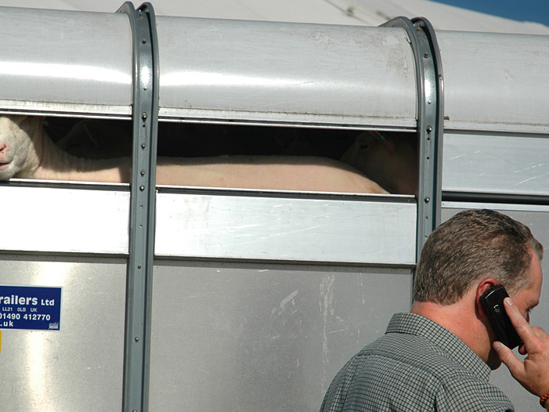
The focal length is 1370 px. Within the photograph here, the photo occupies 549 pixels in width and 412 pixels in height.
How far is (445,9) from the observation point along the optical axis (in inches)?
425

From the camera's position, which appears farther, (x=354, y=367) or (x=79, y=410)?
(x=79, y=410)

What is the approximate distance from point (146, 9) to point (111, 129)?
64 centimetres

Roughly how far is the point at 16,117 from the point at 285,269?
46.0 inches

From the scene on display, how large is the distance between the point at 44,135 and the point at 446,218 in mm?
1651

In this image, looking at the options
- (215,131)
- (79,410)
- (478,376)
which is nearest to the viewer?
(478,376)

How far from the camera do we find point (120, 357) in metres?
5.07

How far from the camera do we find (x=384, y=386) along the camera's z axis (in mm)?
2863

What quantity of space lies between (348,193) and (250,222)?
1.52ft

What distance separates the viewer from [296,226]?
5.22 m

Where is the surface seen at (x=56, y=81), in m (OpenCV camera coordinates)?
(-0.81, -0.47, 5.12)

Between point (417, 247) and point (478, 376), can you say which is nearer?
point (478, 376)

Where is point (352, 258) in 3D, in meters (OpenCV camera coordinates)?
(0.30, 0.20, 5.25)

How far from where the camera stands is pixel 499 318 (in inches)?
116

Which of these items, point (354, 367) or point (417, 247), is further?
point (417, 247)

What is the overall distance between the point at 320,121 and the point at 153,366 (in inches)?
45.4

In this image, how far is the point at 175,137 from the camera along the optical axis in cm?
640

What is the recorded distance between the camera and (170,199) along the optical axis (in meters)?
5.13

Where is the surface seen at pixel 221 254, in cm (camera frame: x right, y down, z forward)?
(-20, 18, 514)

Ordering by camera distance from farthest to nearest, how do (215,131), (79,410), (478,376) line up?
(215,131) → (79,410) → (478,376)

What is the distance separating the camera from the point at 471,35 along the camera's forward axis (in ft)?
19.2

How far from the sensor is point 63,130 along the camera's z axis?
628 cm

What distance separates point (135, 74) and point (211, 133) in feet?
4.08
